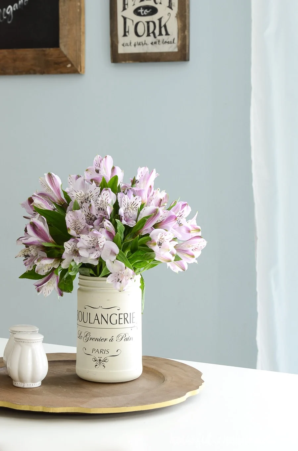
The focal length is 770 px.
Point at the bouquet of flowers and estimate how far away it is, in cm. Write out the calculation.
Pixel: (104, 229)
Endpoints: (18, 239), (196, 224)
Size in the image = sqrt((196 - 18)**2 + (239 - 224)**2) = 179 px
True size ~ 28.3 cm
Depth = focal length * true size / size in the image = 770 * 28.3 / 179 = 121.7 cm
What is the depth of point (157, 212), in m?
1.197
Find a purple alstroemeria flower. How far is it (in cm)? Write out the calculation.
Pixel: (97, 247)
Endpoints: (79, 241), (118, 252)
Size in the image = sqrt((118 - 79)**2 + (252 - 241)**2) = 41 px
True size ~ 6.2 cm
Depth = focal length * true size / size in the image = 770 * 6.2 / 41 = 116.4 cm
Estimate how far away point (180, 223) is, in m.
1.247
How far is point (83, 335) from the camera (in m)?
1.244
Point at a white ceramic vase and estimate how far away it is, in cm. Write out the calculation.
Pixel: (108, 331)
Endpoints: (105, 277), (111, 381)
Size in the image = sqrt((111 - 105)**2 + (381 - 277)**2) = 104 px
True size ~ 16.6 cm
Depth = focal length * true size / size in the image = 770 * 16.6 / 104 = 122.9 cm
